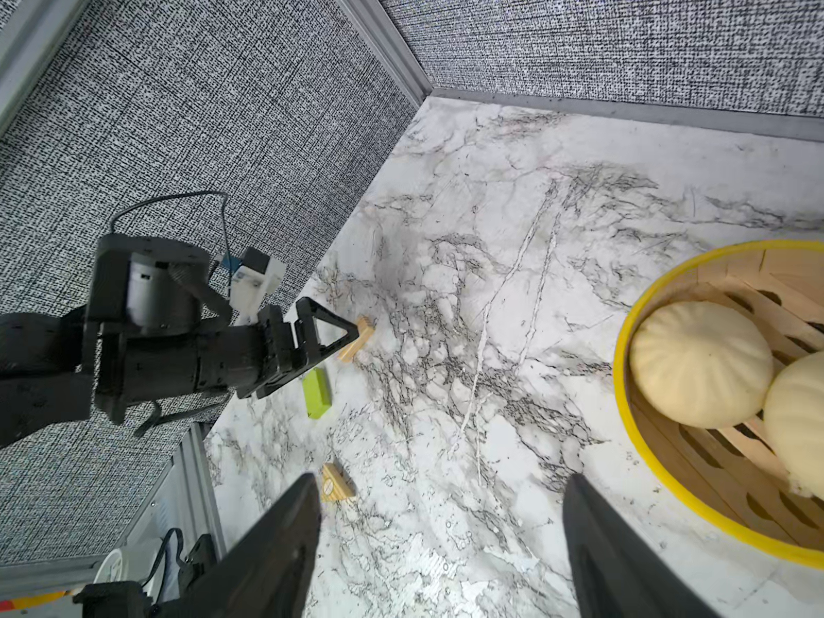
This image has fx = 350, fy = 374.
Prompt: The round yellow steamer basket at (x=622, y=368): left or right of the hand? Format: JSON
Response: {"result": "right"}

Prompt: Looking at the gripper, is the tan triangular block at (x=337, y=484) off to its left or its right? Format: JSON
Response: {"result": "left"}

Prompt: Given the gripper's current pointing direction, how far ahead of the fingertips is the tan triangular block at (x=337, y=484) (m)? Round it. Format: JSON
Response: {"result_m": 0.20}

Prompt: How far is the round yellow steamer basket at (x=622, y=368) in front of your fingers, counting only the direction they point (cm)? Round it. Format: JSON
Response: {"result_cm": 12}

